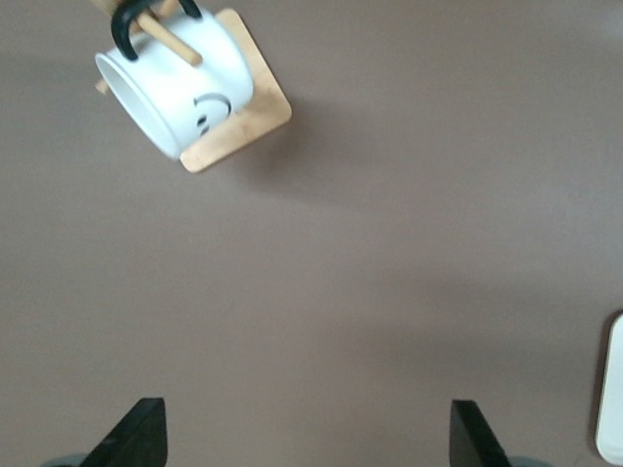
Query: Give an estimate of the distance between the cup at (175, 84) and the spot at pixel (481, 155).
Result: 43.1 centimeters
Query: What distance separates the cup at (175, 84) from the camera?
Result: 36.0 centimeters
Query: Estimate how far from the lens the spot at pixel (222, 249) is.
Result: 66.1 centimeters
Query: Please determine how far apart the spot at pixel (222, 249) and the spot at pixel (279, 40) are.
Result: 28.8 centimeters
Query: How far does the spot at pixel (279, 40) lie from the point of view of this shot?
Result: 64.3 centimeters
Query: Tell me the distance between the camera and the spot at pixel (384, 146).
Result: 64.4 centimeters
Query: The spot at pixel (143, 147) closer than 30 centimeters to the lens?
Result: no
